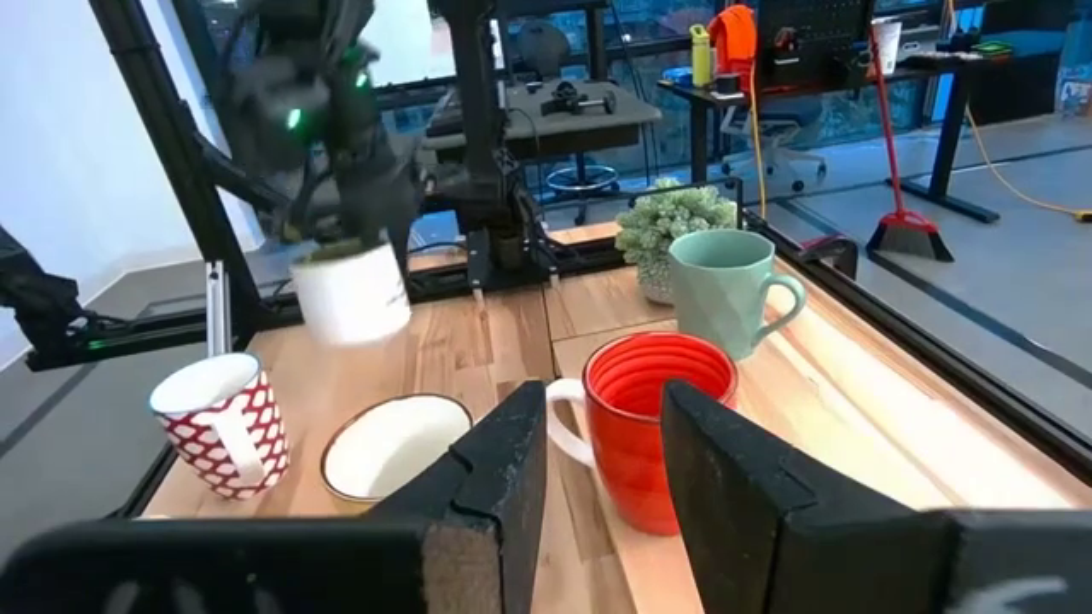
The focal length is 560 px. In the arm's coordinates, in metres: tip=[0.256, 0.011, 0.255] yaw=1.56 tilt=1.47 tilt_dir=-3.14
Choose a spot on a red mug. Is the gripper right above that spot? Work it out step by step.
Red mug: at (645, 359)
Where the gripper would land: below the picture
Gap right in the picture ≈ 0.031 m
Gap up in the picture ≈ 0.211 m
Picture right, in the arm's axes = (cos(yaw), sin(yaw)) = (cos(1.56), sin(1.56)) = (0.011, 1.000)
Picture up, in the arm's axes = (-sin(yaw), cos(yaw)) = (-1.000, 0.011)
Move = gap right × picture right + gap up × picture up = 0.031 × (0.011, 1.000) + 0.211 × (-1.000, 0.011) = (-0.211, 0.033) m
Target = tip + move = (0.256, 0.011) + (-0.211, 0.033) = (0.045, 0.044) m
Length of the move = √((-0.211)² + 0.033²) = 0.214 m
Lined up (within 0.02 m)? 0.214 ≥ 0.02, so no
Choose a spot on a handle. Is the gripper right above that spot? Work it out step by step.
Handle: at (567, 389)
Where the gripper would land: below the picture
Gap right in the picture ≈ -0.020 m
Gap up in the picture ≈ 0.191 m
Picture right, in the arm's axes = (cos(yaw), sin(yaw)) = (cos(1.56), sin(1.56)) = (0.011, 1.000)
Picture up, in the arm's axes = (-sin(yaw), cos(yaw)) = (-1.000, 0.011)
Move = gap right × picture right + gap up × picture up = -0.020 × (0.011, 1.000) + 0.191 × (-1.000, 0.011) = (-0.191, -0.018) m
Target = tip + move = (0.256, 0.011) + (-0.191, -0.018) = (0.065, -0.007) m
Length of the move = √((-0.191)² + (-0.018)²) = 0.192 m
Lined up (within 0.02 m)? 0.192 ≥ 0.02, so no
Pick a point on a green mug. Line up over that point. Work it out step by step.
Green mug: at (714, 283)
Where the gripper would land: below the picture
Gap right in the picture ≈ 0.101 m
Gap up in the picture ≈ 0.320 m
Picture right, in the arm's axes = (cos(yaw), sin(yaw)) = (cos(1.56), sin(1.56)) = (0.011, 1.000)
Picture up, in the arm's axes = (-sin(yaw), cos(yaw)) = (-1.000, 0.011)
Move = gap right × picture right + gap up × picture up = 0.101 × (0.011, 1.000) + 0.320 × (-1.000, 0.011) = (-0.319, 0.105) m
Target = tip + move = (0.256, 0.011) + (-0.319, 0.105) = (-0.063, 0.116) m
Length of the move = √((-0.319)² + 0.105²) = 0.336 m
Lined up already (within 0.02 m)? 0.336 ≥ 0.02, so no
